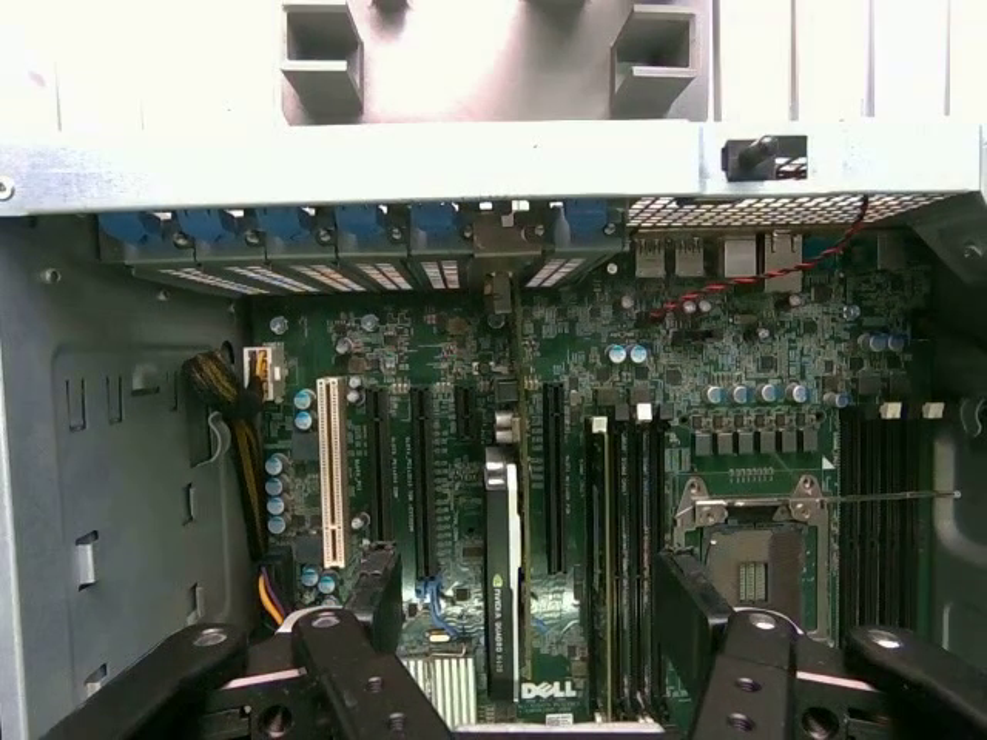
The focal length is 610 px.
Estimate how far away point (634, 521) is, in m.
0.287
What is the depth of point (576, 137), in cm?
13.3
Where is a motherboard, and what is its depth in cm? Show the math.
Pixel: (591, 424)
Edge pixels: (267, 523), (923, 446)
Size in pixels = √((923 − 267)² + (523 − 446)²) = 661 px
True size ≈ 31.4 cm
Depth = focal length × true size ÷ size in pixels = 610 × 31.4 ÷ 661 = 29.0 cm
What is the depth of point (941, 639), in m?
0.293
